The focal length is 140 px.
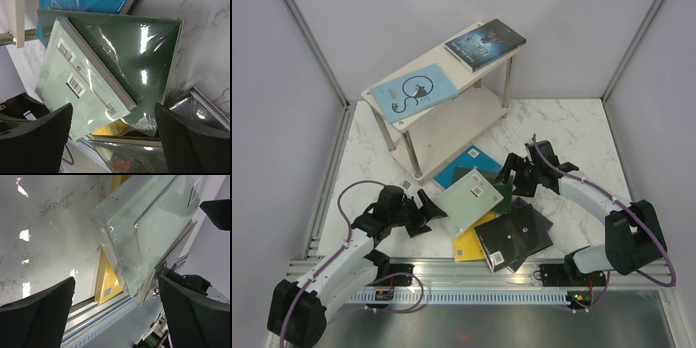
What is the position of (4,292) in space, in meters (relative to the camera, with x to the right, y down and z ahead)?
(-0.112, 0.030, 0.138)

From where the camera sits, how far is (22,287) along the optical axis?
0.15m

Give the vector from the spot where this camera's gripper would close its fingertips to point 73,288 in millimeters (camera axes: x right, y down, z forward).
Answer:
(-43, 9, -2)

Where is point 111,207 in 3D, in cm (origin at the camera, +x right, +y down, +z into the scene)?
(-0.4, -3.6, 9.2)

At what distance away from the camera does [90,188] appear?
0.511 ft

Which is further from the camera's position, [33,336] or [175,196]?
[175,196]

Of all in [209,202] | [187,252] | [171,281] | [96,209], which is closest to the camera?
[96,209]

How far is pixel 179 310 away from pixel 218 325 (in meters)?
0.04

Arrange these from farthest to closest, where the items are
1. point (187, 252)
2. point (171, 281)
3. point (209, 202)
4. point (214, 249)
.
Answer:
point (187, 252)
point (214, 249)
point (209, 202)
point (171, 281)

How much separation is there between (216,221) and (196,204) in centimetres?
10.1

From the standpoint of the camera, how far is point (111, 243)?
10.6 centimetres

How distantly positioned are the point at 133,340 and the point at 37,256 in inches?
28.63

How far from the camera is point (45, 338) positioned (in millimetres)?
91

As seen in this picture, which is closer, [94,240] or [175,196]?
[175,196]

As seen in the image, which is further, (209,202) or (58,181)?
(209,202)

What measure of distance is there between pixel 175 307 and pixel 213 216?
28.8 cm

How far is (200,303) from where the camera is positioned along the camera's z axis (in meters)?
0.08

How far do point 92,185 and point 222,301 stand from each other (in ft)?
1.62

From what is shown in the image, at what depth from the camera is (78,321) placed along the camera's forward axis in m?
0.26

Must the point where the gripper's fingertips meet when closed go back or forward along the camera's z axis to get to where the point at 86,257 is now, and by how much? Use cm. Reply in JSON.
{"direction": "forward", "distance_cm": 5.1}

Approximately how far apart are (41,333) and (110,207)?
0.295ft

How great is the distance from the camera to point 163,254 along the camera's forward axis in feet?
0.74

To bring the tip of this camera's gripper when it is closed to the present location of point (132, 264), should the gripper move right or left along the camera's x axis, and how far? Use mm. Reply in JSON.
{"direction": "right", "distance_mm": 18}

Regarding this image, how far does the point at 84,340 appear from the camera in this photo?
0.31m

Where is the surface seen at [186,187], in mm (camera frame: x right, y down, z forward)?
(81, -86, 162)

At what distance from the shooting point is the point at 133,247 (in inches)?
5.20

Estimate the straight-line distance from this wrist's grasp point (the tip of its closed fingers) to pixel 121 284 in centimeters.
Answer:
3.1
